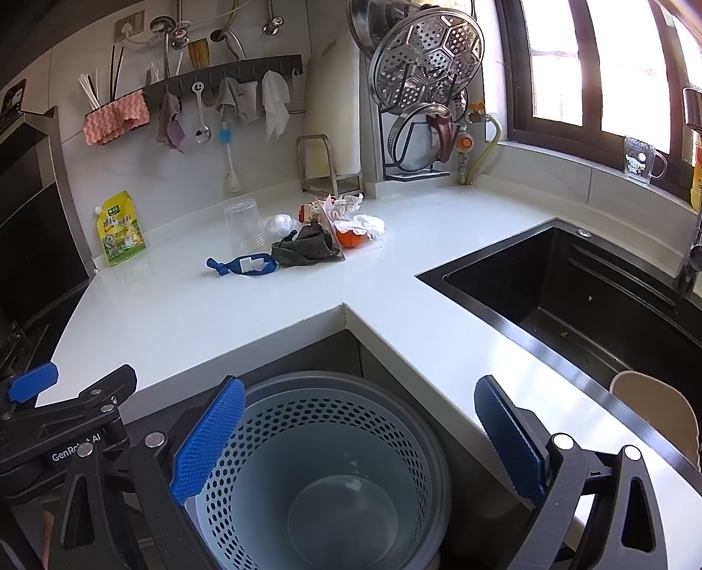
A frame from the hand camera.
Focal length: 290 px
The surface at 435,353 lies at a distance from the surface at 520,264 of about 31.7 centimeters.
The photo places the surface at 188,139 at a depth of 60.0 centimeters.
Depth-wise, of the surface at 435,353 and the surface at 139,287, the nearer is the surface at 435,353.
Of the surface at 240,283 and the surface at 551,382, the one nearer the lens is the surface at 551,382.
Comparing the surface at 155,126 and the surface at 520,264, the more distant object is the surface at 155,126.
